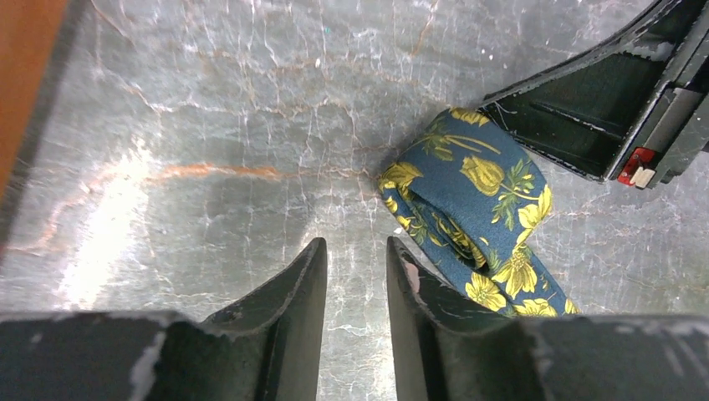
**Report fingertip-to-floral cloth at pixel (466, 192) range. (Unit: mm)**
roughly 58 mm

